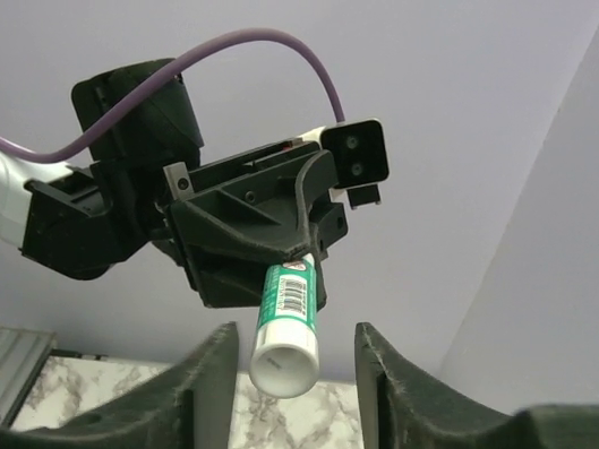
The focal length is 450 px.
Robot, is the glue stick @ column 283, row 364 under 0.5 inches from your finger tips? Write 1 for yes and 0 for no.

0

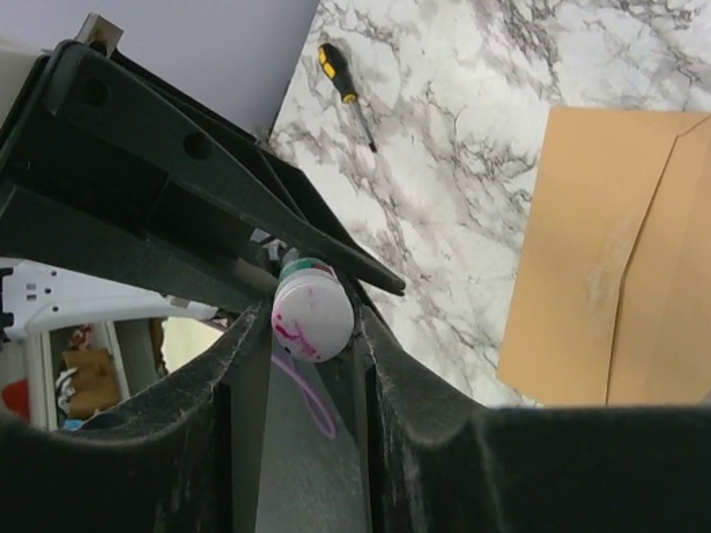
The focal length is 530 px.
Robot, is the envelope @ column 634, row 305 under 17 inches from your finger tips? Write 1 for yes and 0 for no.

1

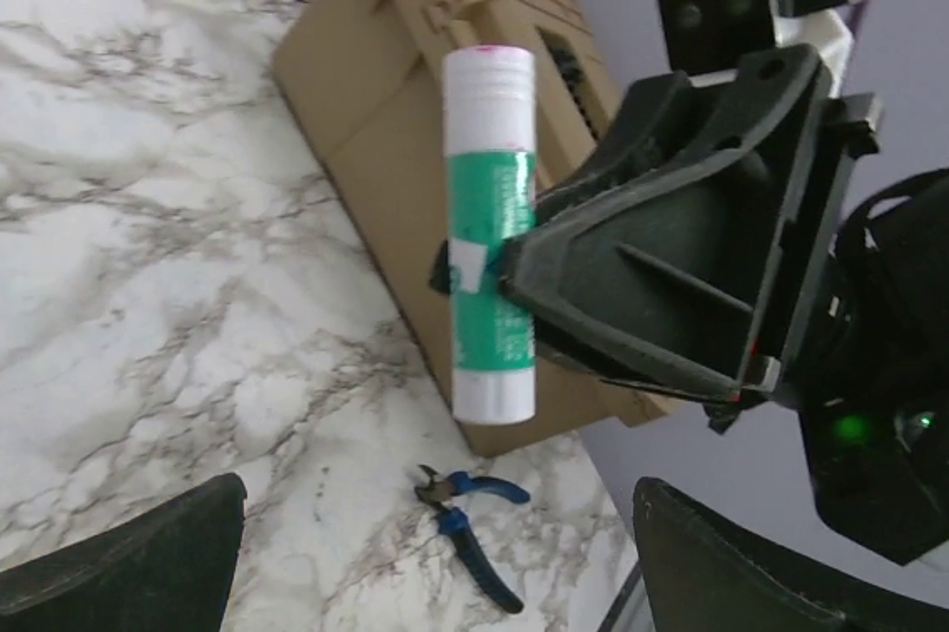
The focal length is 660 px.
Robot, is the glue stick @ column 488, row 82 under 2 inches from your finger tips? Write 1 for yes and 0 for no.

0

